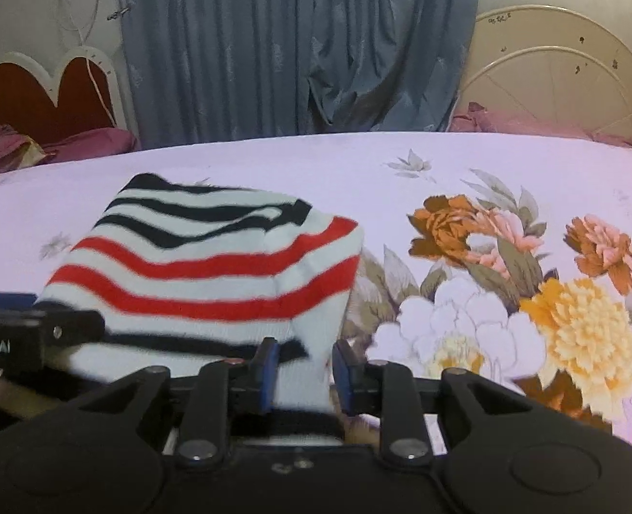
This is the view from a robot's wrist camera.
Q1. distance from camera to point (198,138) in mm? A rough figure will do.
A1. around 1455mm

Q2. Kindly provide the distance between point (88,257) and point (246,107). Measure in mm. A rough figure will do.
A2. around 1323mm

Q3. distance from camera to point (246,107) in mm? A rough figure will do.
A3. around 1384mm

